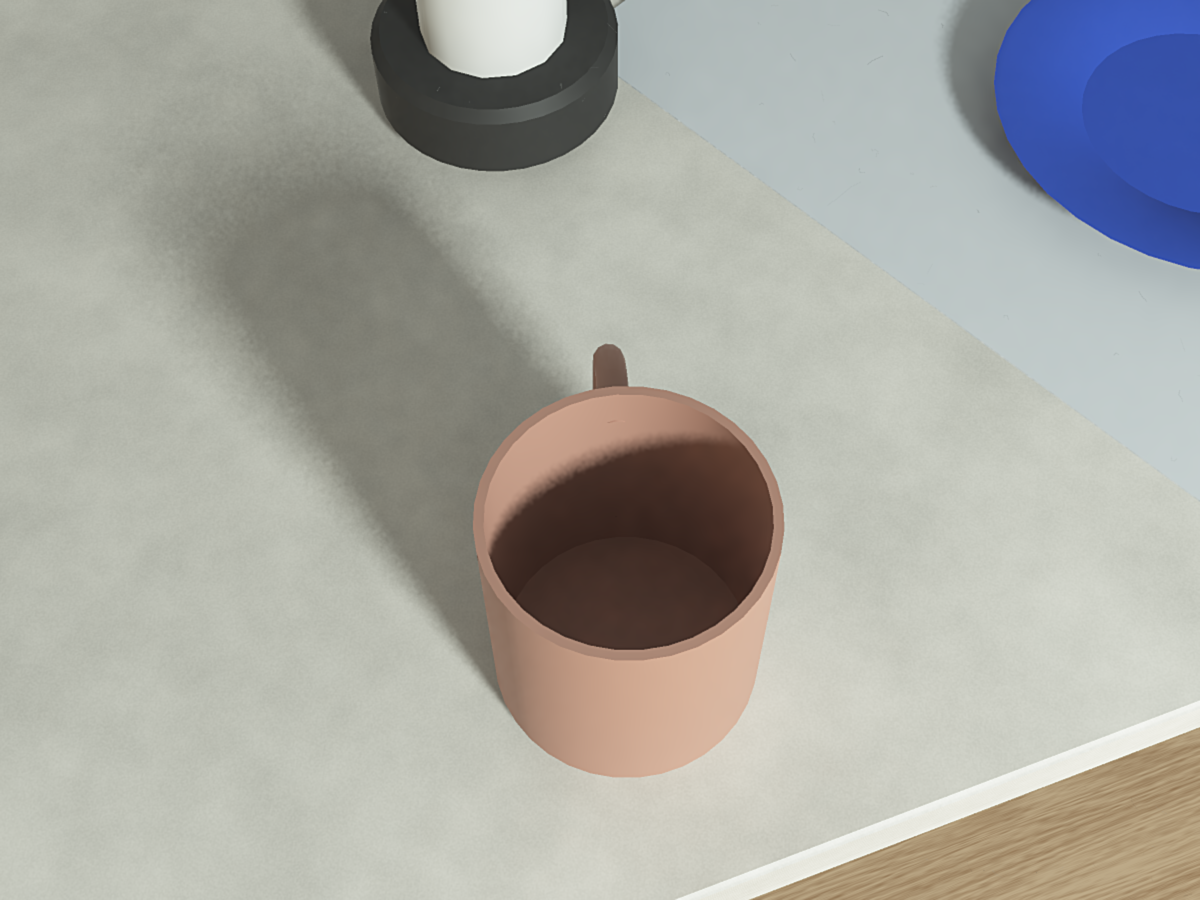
Checking: how far is the mug located at (627, 568) from my camera right now? [millimeters]
Answer: 532 millimetres
What's the range from the camera to the surface at (651, 567)? [millimeters]
Answer: 532 millimetres
Compare the depth of the surface at (795, 808) and the surface at (376, 267); which is closer to the camera?
Answer: the surface at (795, 808)
What distance is there between the mug located at (627, 568) and the surface at (651, 567)? [millimeters]
Answer: 8 millimetres
Please determine how far apart the surface at (537, 729) and the surface at (550, 75) are. [millimeters]
Answer: 261 millimetres
Looking at this photo, what's the depth of the surface at (579, 635)? [millimeters]
Answer: 519 millimetres
How far is the surface at (537, 729) from where the picture was taken? [millimeters]
Answer: 490 millimetres
